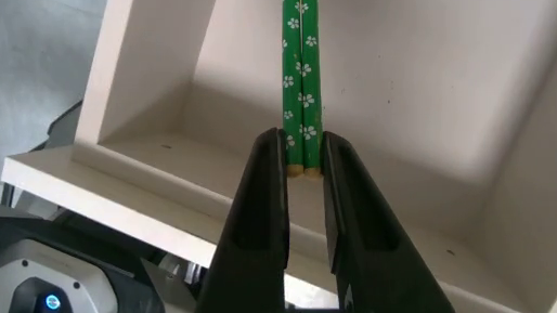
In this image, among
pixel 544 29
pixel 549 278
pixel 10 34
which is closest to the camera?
pixel 549 278

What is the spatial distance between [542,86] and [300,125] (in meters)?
0.300

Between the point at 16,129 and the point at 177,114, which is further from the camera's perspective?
the point at 16,129

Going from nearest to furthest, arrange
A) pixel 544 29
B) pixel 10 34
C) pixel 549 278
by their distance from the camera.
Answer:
pixel 549 278, pixel 544 29, pixel 10 34

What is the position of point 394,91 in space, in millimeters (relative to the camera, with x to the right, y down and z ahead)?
(113, -63, 343)

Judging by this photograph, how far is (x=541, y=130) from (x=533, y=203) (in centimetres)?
6.7

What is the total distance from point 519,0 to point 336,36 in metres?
0.163

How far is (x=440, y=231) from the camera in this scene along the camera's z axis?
1.163ft

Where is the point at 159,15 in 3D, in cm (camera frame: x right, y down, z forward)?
(-9.0, -10.7, 26.5)

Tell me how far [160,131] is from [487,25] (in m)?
0.319

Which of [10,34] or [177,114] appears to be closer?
[177,114]

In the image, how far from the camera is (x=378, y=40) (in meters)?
0.336

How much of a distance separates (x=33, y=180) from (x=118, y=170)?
51 millimetres

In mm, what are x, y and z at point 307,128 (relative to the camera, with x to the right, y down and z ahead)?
(10, -10, 125)

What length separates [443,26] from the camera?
1.066 ft

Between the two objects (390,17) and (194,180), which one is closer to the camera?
(194,180)

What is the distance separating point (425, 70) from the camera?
33.5cm

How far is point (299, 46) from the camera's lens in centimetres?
13.2

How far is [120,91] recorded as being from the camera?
0.249m

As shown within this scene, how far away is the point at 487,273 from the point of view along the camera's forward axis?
0.278m

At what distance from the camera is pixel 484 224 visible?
0.326 meters

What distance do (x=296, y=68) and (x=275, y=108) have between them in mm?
228

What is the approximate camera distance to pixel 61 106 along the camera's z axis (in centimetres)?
87.2
